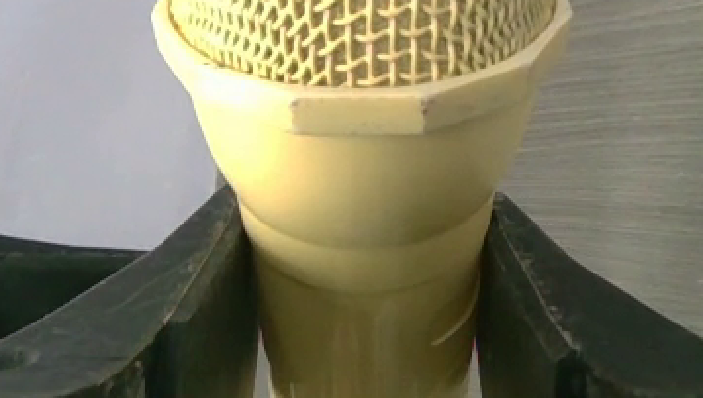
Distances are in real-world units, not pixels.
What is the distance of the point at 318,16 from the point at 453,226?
0.115ft

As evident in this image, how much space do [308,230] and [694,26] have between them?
331mm

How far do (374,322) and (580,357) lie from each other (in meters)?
0.045

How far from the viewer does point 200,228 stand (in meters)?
0.124

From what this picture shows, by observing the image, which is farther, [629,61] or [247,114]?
[629,61]

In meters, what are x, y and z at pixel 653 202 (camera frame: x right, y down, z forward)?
(0.141, 0.002, 0.391)

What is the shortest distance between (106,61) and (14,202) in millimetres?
156

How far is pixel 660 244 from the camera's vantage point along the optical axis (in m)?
0.386

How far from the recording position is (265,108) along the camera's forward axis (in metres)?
0.092

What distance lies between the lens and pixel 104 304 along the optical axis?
9.6cm

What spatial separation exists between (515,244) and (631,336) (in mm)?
32

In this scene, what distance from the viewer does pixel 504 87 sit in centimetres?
9.4

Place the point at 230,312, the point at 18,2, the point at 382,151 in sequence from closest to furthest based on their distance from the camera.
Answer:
the point at 382,151, the point at 230,312, the point at 18,2

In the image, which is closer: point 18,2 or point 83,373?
point 83,373

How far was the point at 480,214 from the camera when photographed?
0.374ft

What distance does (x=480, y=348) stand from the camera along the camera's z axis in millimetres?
137

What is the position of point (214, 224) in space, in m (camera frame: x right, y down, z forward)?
(-0.020, 0.003, 0.126)

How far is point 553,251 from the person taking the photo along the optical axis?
11.4 centimetres

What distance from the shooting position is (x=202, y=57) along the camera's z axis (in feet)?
0.314

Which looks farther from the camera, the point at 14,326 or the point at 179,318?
the point at 14,326

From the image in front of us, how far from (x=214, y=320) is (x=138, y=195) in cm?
76.3

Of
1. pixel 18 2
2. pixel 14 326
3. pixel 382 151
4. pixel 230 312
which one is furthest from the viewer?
pixel 18 2

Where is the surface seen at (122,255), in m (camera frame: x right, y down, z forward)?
(-0.076, 0.018, 0.291)
